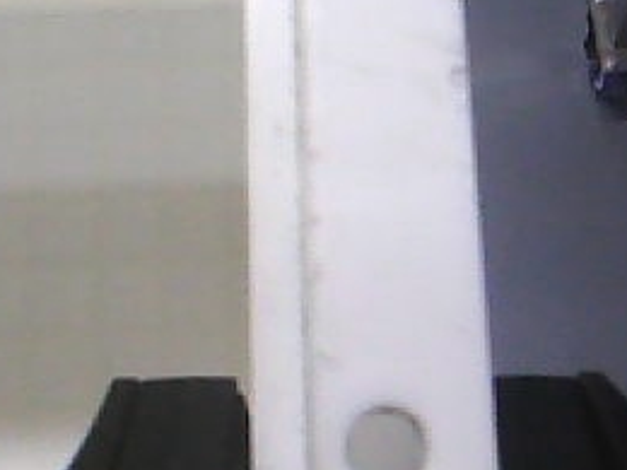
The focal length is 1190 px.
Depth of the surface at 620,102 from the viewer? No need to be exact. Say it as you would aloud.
one hundred thirty centimetres
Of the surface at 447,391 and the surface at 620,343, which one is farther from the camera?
the surface at 620,343
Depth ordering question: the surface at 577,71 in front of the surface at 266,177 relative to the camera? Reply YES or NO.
NO
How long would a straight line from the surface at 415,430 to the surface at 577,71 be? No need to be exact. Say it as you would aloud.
one hundred twenty-eight centimetres
